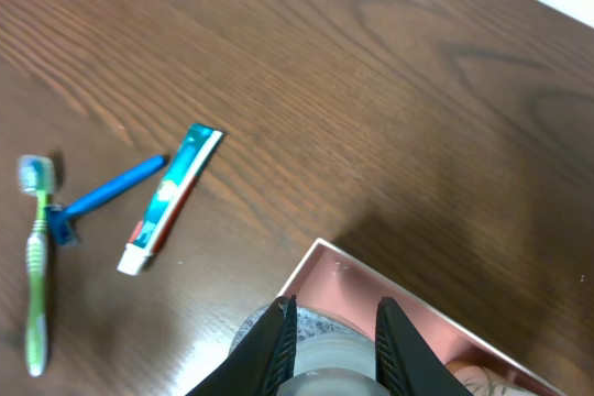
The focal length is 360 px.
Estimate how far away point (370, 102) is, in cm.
34.2
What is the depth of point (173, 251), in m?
0.32
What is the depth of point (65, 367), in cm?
29.5
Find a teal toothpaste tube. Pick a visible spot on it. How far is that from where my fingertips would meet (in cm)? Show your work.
Where the fingertips would meet: pixel (331, 327), depth ≈ 9.5 cm
Teal toothpaste tube: pixel (201, 139), depth ≈ 32.9 cm
Ahead = object depth - fingertip depth = 32.9 - 9.5 = 23.4 cm
Right of the fingertips ≈ -12.0 cm
Down from the fingertips ≈ -8.8 cm
Straight-line distance = sqrt(ahead^2 + right^2 + down^2) = sqrt(23.4^2 + (-12.0)^2 + (-8.8)^2) = 27.7 cm
